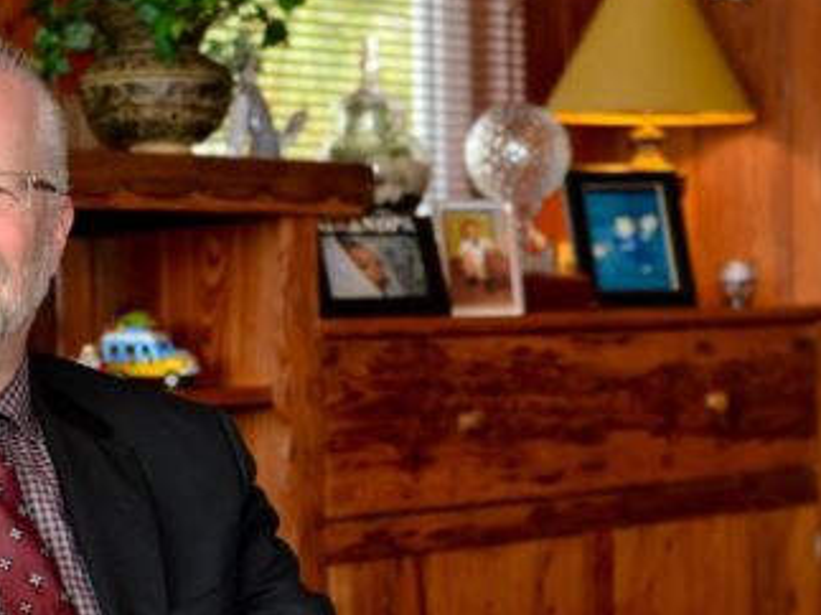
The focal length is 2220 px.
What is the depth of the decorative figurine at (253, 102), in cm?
327.9
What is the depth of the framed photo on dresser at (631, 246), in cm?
377.1
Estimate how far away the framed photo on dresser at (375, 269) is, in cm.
326.8
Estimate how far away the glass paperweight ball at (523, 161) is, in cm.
364.3
